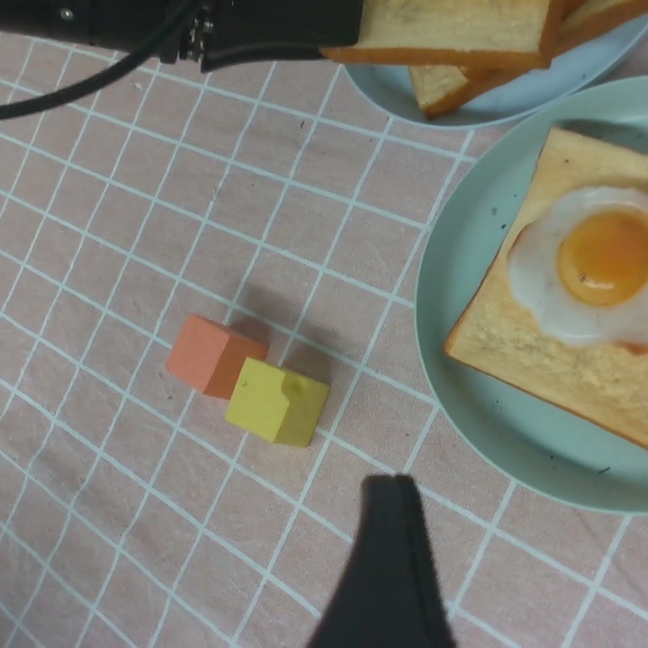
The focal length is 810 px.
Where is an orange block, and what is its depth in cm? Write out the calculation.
Position in the image: (211, 349)
Endpoints: (199, 391), (230, 328)
Size in pixels = √((230 − 199)² + (391 − 328)²) = 70 px
Physical size ≈ 3.7 cm
Distance from the camera = focal length × physical size / size in pixels = 810 × 3.7 / 70 = 42.8 cm
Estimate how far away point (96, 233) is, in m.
0.559
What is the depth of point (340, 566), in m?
0.407
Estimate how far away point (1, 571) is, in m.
0.538
